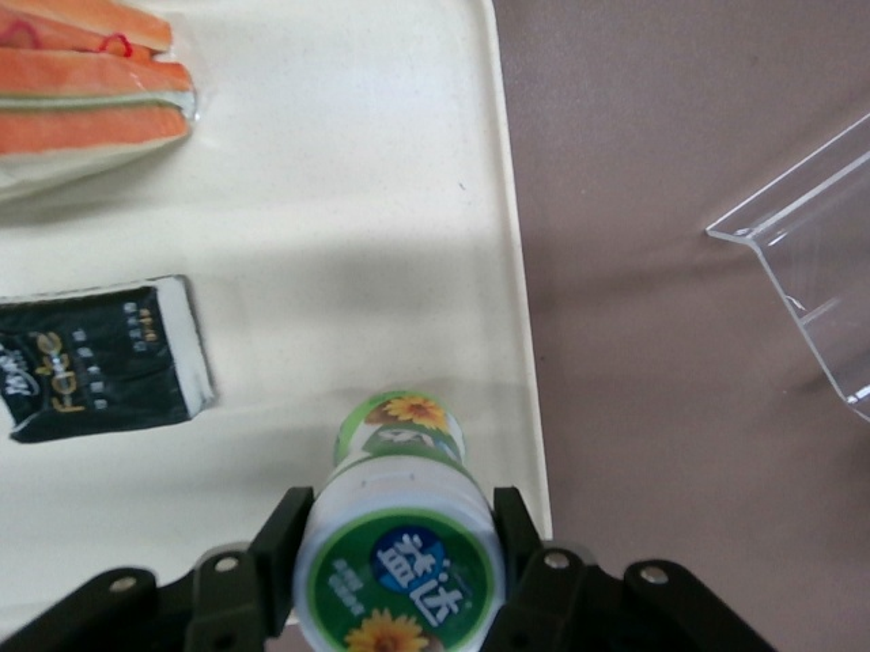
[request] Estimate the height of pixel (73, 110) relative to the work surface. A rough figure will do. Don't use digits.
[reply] five centimetres
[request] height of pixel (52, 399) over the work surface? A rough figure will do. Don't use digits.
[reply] three centimetres
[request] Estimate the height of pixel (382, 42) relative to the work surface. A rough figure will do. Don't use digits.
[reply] zero centimetres
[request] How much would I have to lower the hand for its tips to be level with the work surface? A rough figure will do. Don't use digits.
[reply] seven centimetres
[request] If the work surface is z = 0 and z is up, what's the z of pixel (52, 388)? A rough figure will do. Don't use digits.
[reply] three centimetres
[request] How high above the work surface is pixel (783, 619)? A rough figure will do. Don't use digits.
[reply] zero centimetres
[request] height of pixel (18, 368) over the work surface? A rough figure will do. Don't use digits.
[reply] three centimetres
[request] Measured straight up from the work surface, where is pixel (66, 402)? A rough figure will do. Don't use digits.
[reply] three centimetres
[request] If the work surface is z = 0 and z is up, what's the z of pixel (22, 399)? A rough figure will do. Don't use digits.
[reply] three centimetres
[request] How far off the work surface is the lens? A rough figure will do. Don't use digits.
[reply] twenty-one centimetres
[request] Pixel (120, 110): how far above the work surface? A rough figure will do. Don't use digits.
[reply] three centimetres
